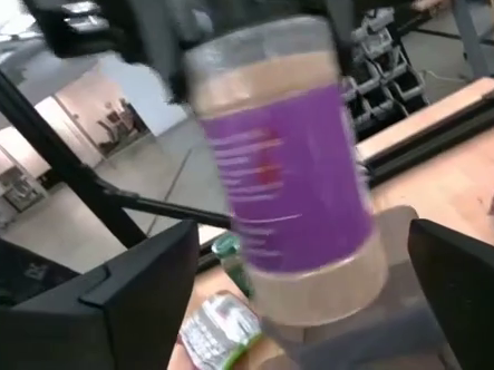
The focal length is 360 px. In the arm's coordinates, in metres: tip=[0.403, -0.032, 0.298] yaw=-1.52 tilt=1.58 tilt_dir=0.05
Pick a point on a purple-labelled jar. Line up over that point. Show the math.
Purple-labelled jar: pixel (283, 164)
Where the gripper would land: (303, 232)
Error right in the picture ≈ 0.005 m (measured in the arm's xy plane; from this camera angle, the point appears left of the landing spot)
Error up in the picture ≈ 0.001 m
Picture right, in the arm's axes = (cos(yaw), sin(yaw)) = (cos(-1.52), sin(-1.52)) = (0.051, -0.999)
Picture up, in the arm's axes = (-sin(yaw), cos(yaw)) = (0.999, 0.051)
Move = error right × picture right + error up × picture up = 0.005 × (0.051, -0.999) + 0.001 × (0.999, 0.051) = (0.001, -0.005) m
New position = tip + move = (0.403, -0.032) + (0.001, -0.005) = (0.404, -0.037) m
Length of the move = √(0.001² + (-0.005)²) = 0.005 m
Lined up to begin with (within 0.02 m)? 0.005 < 0.02, so yes
